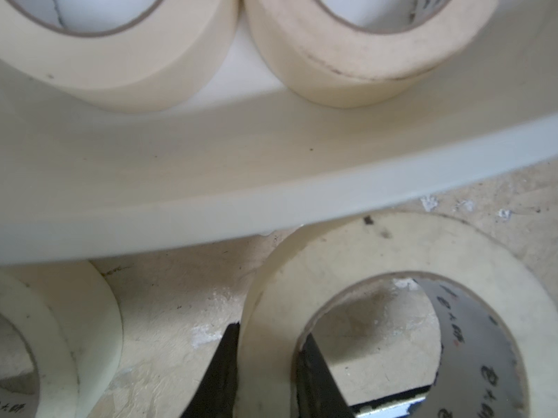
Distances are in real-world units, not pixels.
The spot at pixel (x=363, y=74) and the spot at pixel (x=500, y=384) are twelve centimetres apart.
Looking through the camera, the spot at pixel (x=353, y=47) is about ten centimetres away.
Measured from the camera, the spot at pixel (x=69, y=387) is eleven centimetres away.
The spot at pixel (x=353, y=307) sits fifteen centimetres from the camera.
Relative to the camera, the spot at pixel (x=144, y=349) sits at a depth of fourteen centimetres.
